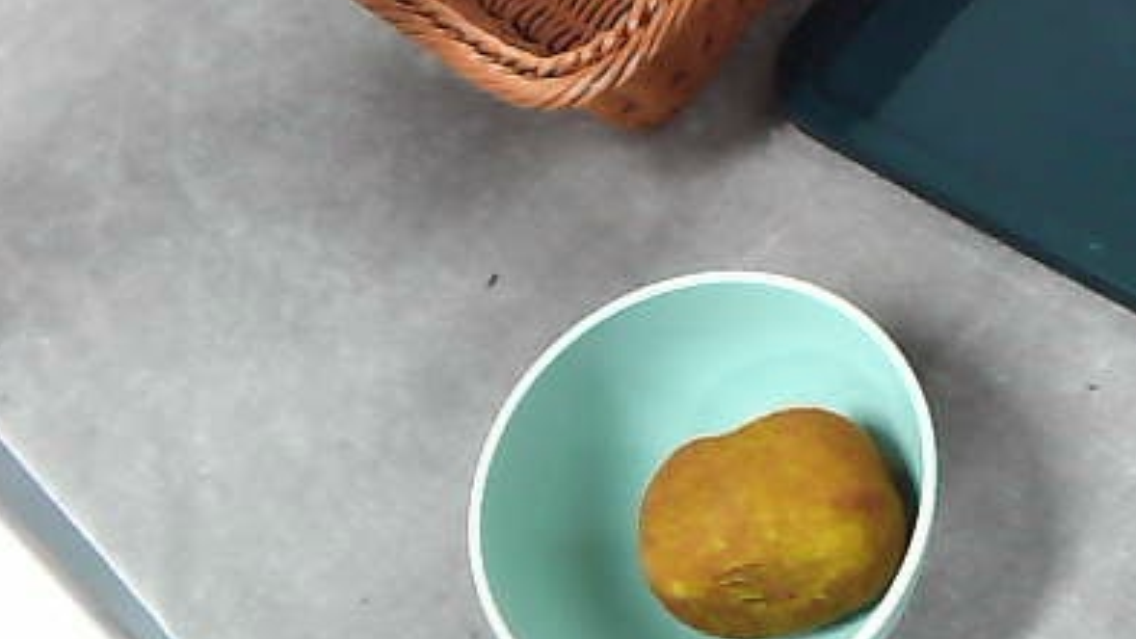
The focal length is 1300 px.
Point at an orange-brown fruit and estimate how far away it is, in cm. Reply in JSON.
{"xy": [773, 519], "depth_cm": 31.7}
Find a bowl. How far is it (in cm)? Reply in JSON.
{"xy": [692, 357], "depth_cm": 36.5}
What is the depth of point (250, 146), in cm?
48.8
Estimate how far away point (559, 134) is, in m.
0.446
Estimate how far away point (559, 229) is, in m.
0.431
